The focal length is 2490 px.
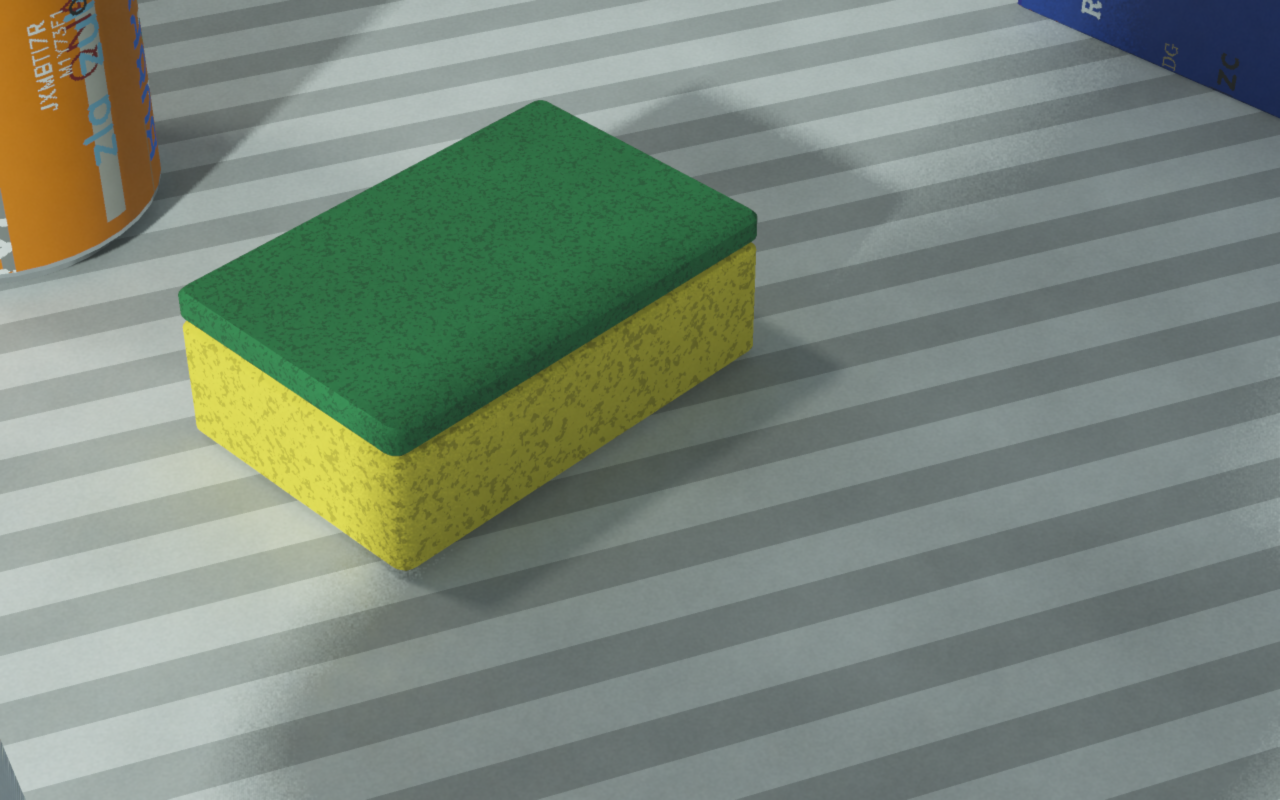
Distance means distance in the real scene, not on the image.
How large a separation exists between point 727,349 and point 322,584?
0.296 feet

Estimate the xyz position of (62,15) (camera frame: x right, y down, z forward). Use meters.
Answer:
(-0.105, -0.070, 0.455)

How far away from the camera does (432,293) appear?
0.43 meters

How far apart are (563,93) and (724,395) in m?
0.11

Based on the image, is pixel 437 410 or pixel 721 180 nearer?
pixel 437 410

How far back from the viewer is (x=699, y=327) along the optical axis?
449 mm

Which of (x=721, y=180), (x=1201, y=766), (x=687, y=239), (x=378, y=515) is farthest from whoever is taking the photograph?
(x=721, y=180)

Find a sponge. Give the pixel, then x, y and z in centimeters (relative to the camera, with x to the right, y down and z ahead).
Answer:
(469, 328), at (-2.9, -1.2, 42.0)

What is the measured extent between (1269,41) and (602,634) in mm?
213

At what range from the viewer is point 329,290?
0.43 metres

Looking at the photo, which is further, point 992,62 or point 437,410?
point 992,62

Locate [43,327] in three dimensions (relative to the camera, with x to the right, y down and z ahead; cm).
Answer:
(-11.3, -1.4, 47.4)

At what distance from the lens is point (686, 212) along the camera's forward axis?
0.45 metres

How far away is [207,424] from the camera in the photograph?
443 millimetres

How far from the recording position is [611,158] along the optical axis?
461mm

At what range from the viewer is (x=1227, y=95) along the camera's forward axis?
539 mm

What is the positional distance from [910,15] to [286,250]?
188 millimetres

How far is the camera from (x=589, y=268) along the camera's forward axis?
0.43m
